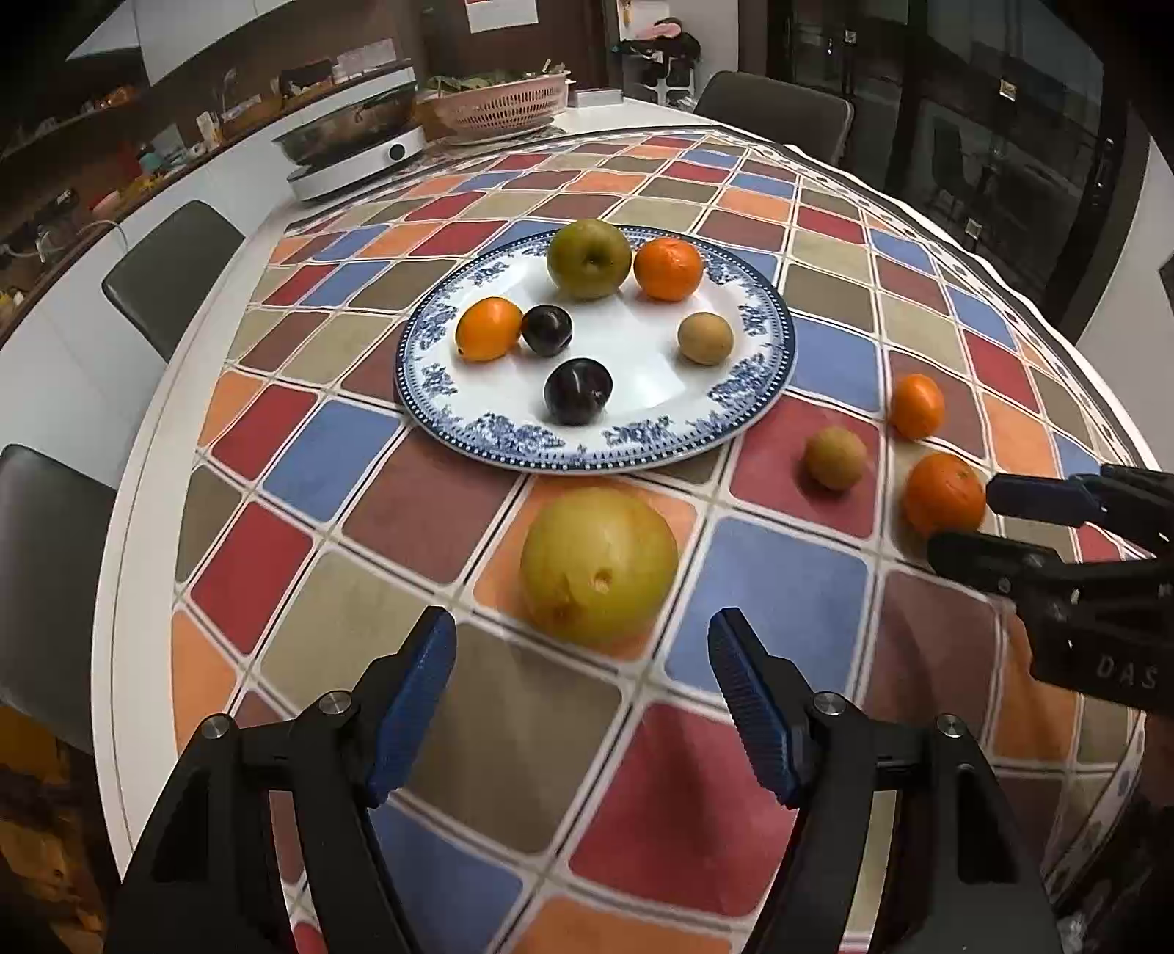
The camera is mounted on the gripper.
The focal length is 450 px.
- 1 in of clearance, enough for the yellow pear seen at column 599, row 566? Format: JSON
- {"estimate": false}
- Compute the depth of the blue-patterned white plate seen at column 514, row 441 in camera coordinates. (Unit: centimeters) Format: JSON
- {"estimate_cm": 18.3}
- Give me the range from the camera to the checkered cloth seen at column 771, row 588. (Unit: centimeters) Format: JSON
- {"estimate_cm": 15.2}
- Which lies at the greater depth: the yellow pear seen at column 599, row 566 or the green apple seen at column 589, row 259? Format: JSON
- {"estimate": "green apple"}
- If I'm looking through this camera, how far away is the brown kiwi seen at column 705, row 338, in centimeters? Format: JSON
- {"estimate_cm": 19.5}
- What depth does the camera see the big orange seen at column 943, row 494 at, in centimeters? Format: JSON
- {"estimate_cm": 13.3}
